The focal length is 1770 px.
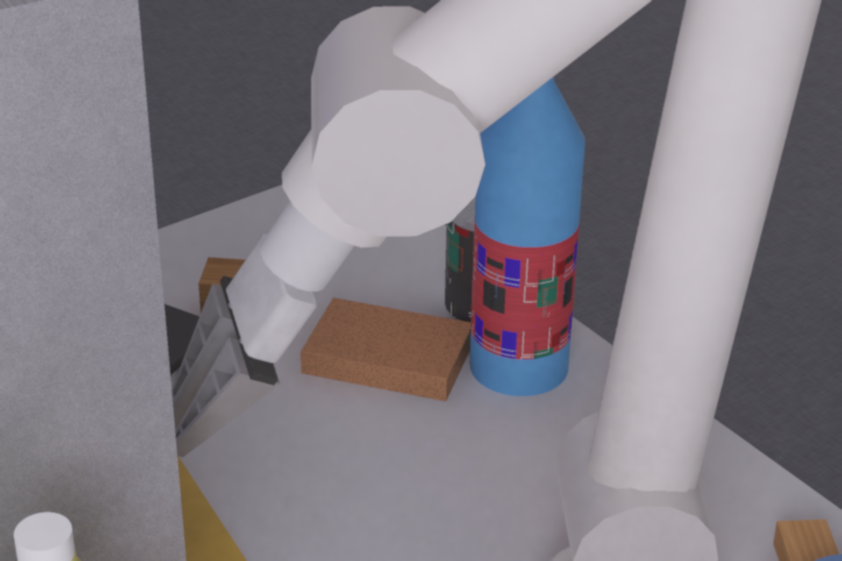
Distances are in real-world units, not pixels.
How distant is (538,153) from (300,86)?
233.3 centimetres

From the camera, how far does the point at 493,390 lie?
1.549m

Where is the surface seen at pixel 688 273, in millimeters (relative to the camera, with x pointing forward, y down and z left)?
(1094, -4, -165)

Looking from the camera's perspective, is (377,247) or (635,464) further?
(377,247)

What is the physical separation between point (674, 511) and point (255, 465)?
41.5 centimetres

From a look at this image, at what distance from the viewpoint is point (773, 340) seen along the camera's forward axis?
2.974 m

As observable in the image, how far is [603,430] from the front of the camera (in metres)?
1.194

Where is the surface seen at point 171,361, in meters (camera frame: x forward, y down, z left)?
(1.562, 0.071, 0.220)

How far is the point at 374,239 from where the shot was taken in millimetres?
1076

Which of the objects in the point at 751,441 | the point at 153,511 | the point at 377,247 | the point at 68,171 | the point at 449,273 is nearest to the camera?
the point at 68,171

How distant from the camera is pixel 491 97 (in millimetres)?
1018

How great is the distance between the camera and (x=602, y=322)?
3012 millimetres

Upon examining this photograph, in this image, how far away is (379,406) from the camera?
1.530 meters

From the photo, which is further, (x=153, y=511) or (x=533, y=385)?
(x=533, y=385)

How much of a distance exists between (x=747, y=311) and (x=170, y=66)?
140.6cm

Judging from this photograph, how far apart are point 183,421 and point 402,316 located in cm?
45.9

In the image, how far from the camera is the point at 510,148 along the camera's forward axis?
4.645 feet
